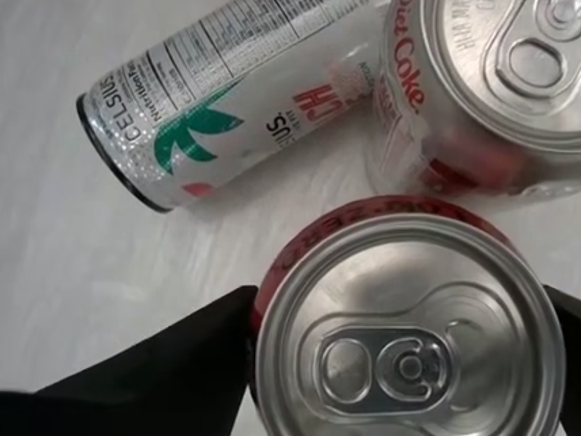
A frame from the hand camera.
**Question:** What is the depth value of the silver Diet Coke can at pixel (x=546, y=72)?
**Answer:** ~0.076 m.

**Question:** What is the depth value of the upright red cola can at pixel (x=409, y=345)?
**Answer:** ~0.077 m.

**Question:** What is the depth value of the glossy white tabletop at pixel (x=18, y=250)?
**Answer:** ~0.220 m.

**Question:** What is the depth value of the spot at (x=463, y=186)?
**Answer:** ~0.097 m.

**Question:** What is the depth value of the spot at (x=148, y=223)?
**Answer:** ~0.213 m.

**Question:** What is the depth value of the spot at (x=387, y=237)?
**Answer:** ~0.079 m.

